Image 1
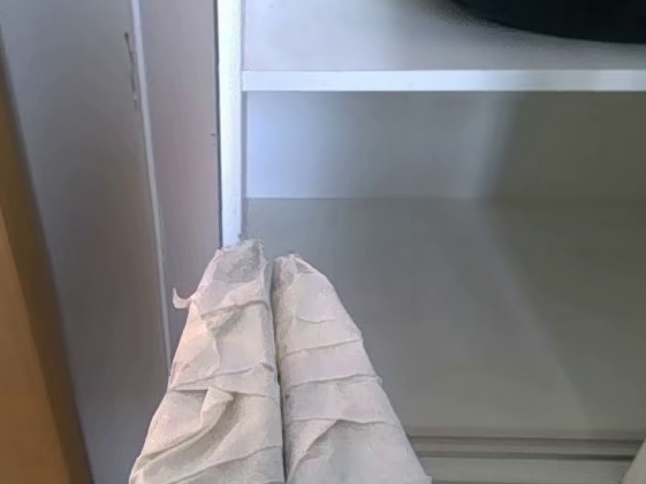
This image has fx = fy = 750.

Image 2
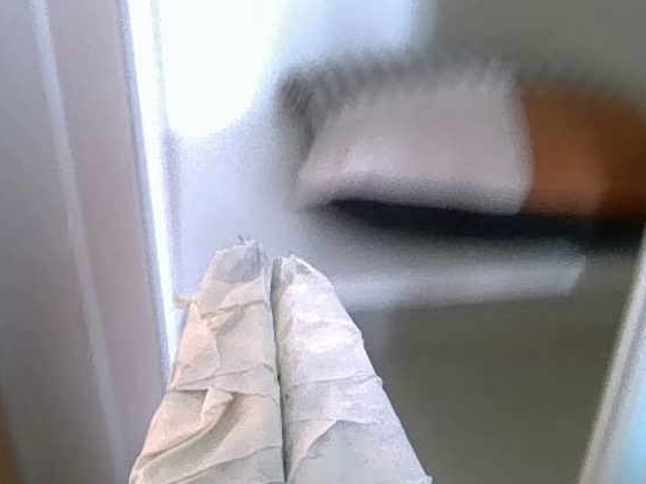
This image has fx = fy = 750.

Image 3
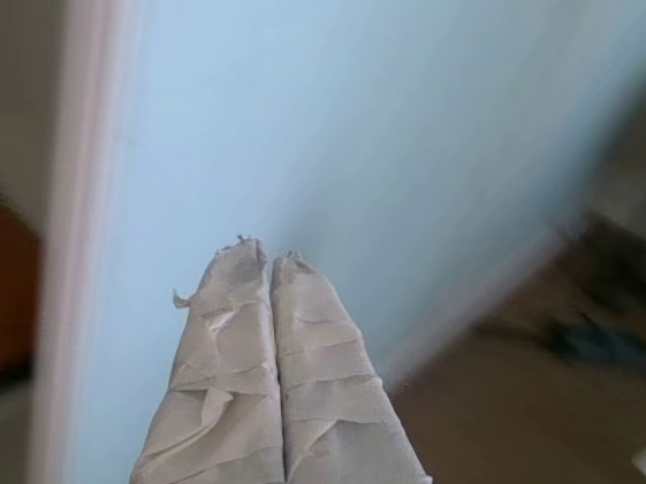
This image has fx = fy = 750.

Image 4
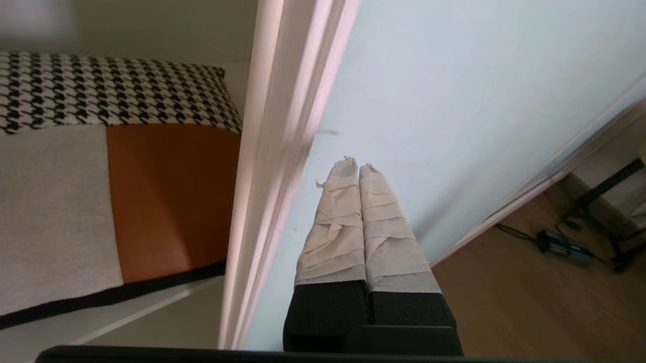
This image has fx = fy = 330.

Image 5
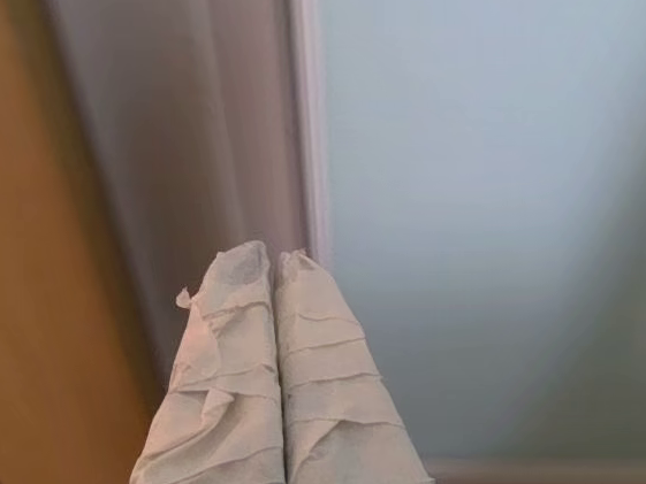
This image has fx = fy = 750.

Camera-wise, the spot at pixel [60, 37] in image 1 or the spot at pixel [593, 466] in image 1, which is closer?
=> the spot at pixel [60, 37] in image 1
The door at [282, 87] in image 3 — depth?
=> ~0.637 m
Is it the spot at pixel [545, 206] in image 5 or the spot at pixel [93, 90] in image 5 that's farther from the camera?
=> the spot at pixel [545, 206] in image 5
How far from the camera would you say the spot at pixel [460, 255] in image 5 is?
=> ~0.639 m
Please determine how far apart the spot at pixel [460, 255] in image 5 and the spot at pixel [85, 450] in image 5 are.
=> ~0.341 m
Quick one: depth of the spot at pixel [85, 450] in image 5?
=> ~0.565 m
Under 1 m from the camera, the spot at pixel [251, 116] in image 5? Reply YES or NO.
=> YES
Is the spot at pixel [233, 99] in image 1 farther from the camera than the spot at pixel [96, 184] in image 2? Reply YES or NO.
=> YES
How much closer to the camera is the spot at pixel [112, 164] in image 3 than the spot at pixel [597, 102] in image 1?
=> 0.732 m
